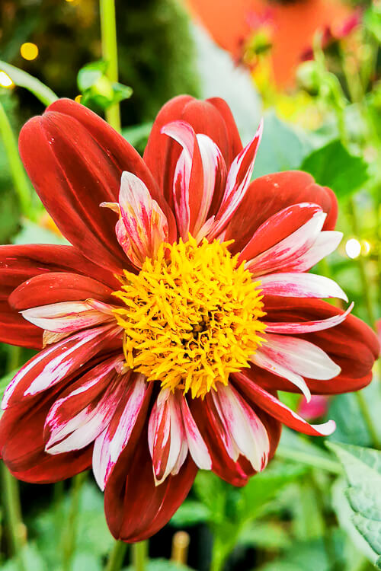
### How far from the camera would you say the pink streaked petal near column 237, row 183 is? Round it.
0.16m

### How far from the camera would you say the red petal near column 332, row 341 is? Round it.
0.17m

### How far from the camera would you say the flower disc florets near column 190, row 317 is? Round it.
0.16m

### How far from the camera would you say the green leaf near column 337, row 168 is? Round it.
0.22m

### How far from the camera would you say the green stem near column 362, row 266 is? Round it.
0.25m

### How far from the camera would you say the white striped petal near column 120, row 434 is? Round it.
0.16m

